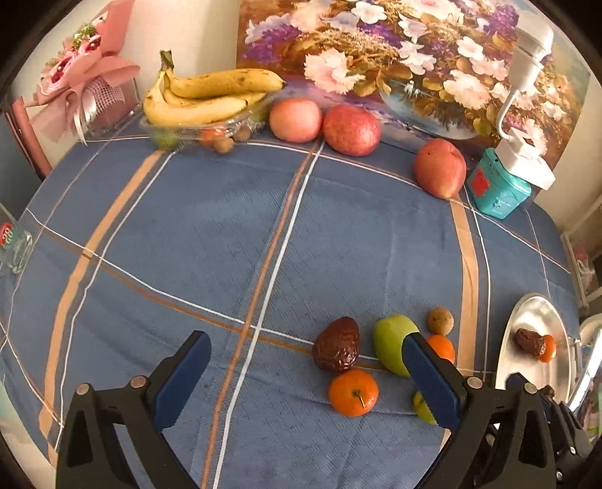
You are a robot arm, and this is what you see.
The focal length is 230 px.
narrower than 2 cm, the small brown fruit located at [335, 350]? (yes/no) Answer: no
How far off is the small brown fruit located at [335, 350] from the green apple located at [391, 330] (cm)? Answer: 4.5 cm
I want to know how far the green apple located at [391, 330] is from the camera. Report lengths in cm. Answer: 15.7 cm
